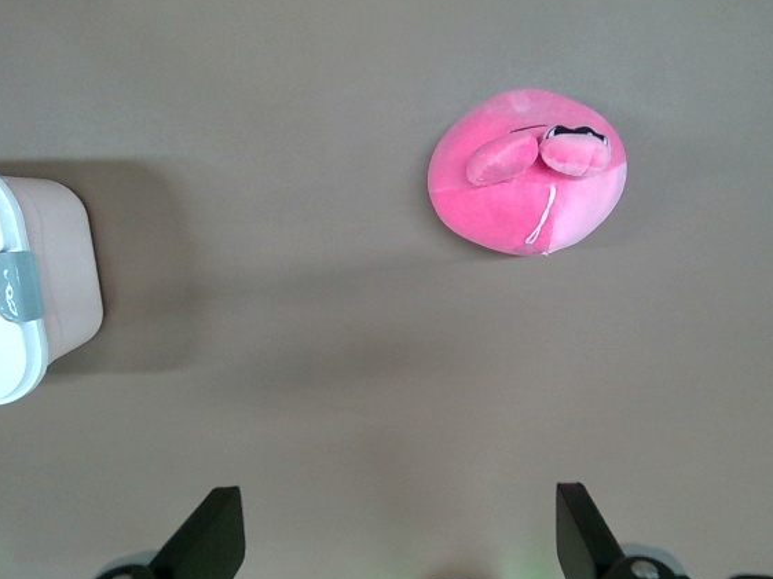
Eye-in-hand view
[request] quick check: the plush left or right of the tool tip
[reply] right
[request] How far should I advance the hand so its fingertips are level with the plush? No need to be exact.
[reply] 0.30 m
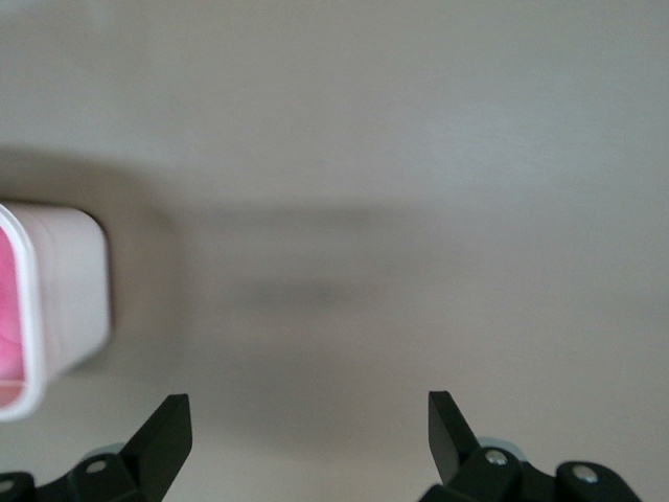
[request] quick check: the lid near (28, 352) left or right of the tool tip
[reply] left
[request] How far should I advance the hand so its fingertips are level with the lid? No need to be exact.
[reply] 0.23 m
